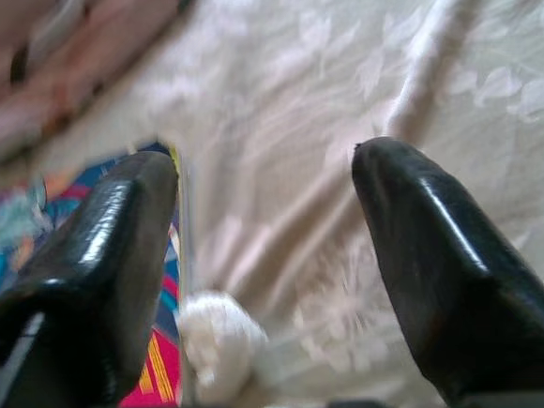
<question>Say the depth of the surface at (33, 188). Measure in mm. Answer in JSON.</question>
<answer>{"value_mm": 245}</answer>
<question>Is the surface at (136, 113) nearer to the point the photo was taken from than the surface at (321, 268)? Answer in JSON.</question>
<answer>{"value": false}</answer>
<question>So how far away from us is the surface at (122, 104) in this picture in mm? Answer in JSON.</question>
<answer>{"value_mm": 279}</answer>
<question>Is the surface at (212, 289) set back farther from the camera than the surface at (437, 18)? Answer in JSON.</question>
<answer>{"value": false}</answer>
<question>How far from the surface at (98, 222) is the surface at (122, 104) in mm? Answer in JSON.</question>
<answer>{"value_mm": 247}</answer>
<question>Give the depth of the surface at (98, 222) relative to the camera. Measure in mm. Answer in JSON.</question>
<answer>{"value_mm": 60}</answer>
